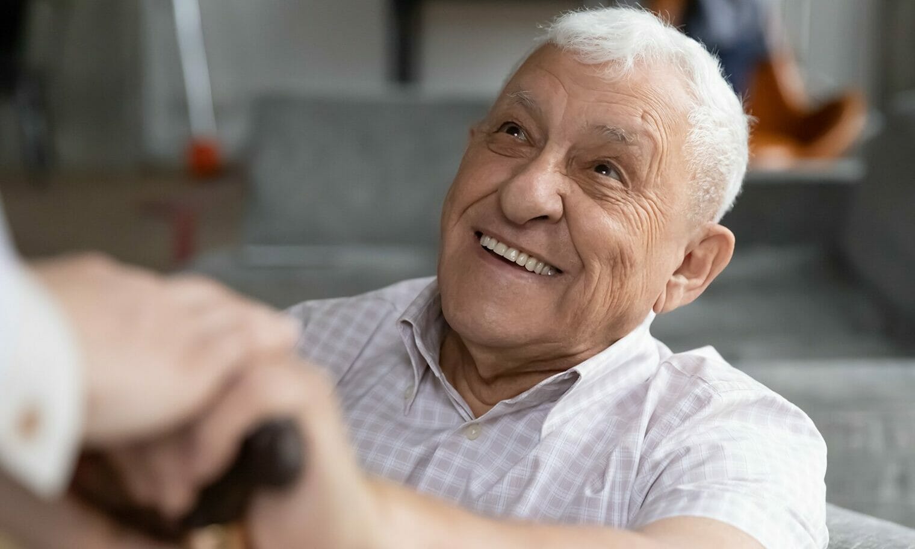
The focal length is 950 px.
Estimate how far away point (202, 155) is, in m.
6.621
